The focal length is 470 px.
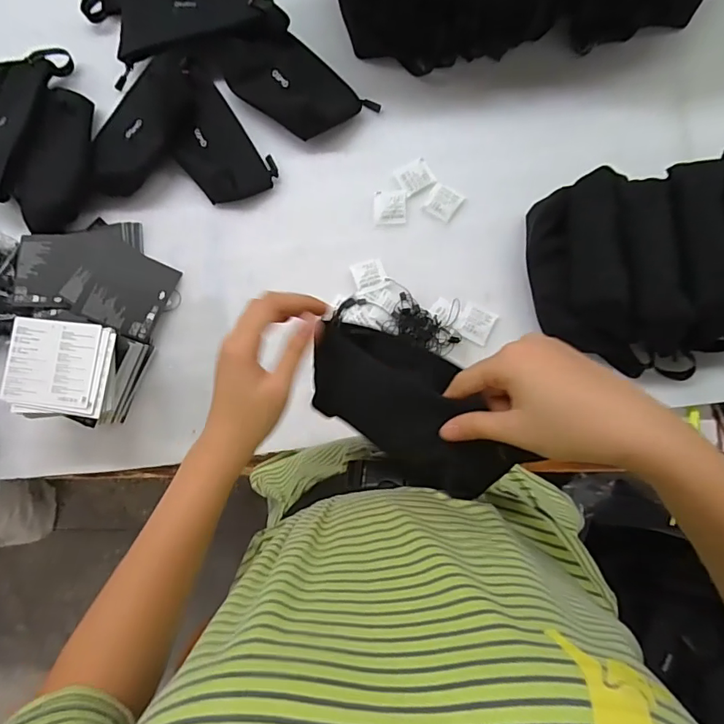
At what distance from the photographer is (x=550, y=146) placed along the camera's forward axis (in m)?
0.569

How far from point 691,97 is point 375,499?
598mm

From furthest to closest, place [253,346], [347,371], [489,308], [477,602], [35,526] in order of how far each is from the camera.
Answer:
1. [35,526]
2. [489,308]
3. [347,371]
4. [253,346]
5. [477,602]

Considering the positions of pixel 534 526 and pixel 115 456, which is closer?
pixel 534 526

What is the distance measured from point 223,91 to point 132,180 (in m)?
0.161

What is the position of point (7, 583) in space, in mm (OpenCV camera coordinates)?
(-991, 618, 1326)

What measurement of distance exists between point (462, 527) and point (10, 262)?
2.005 feet

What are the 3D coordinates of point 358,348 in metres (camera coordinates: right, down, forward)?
(-0.003, -0.011, 0.390)

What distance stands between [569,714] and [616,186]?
486 millimetres

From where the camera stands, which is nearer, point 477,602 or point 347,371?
point 477,602

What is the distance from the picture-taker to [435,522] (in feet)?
1.018

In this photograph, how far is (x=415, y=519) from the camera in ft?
1.024

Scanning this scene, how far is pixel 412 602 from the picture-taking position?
0.802 feet

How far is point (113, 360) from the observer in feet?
1.682

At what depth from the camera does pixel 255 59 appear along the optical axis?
0.597m

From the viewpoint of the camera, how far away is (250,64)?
59.7 centimetres

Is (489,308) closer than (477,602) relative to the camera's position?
No

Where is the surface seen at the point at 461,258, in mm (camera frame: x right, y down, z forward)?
(119, -124, 570)

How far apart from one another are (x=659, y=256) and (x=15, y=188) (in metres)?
0.747

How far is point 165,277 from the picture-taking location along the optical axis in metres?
0.582

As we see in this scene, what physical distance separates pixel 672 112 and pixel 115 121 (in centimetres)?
67.4

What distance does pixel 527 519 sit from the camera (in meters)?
0.360

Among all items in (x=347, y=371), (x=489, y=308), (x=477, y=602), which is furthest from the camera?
(x=489, y=308)
